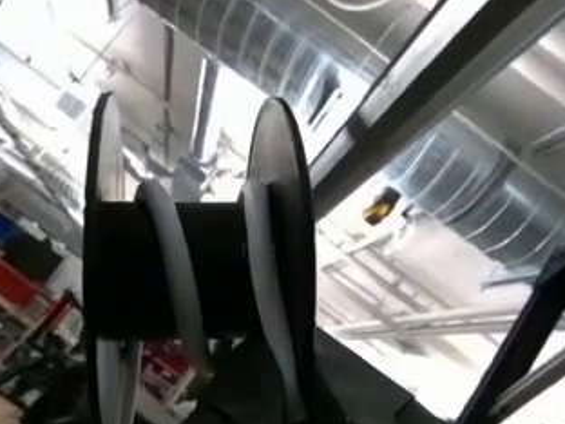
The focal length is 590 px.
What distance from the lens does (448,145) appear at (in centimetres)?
251.0

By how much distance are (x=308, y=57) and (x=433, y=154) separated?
2.169 ft

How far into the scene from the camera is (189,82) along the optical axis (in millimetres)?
4074

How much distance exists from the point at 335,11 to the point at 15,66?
137.53 inches

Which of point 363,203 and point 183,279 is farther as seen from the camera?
point 363,203

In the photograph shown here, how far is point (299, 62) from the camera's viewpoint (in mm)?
2533

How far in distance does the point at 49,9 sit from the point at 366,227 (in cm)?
275.9

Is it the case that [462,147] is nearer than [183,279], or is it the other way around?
[183,279]

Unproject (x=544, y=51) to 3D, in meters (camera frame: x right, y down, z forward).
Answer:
(0.896, -0.548, 2.135)

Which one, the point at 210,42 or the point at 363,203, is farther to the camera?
the point at 363,203

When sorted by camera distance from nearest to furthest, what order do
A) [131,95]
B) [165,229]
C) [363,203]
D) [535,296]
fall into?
[165,229], [535,296], [363,203], [131,95]

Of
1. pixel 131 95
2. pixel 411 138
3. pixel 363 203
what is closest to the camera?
pixel 411 138

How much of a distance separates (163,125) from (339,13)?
2.55 meters

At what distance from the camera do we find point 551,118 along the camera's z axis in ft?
8.00

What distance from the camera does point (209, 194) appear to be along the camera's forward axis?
4.87m

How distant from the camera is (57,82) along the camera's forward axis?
186.11 inches

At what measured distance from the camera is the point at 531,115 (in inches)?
98.24

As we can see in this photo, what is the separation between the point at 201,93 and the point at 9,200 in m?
2.34

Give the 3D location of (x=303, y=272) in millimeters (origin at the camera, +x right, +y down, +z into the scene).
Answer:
(3, 10, 98)

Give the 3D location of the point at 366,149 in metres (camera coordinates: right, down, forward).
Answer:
(0.274, -0.204, 1.998)

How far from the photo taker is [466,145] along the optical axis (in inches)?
99.02

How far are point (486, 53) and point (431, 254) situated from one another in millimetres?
2509

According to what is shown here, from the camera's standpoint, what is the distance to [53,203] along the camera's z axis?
16.704 ft
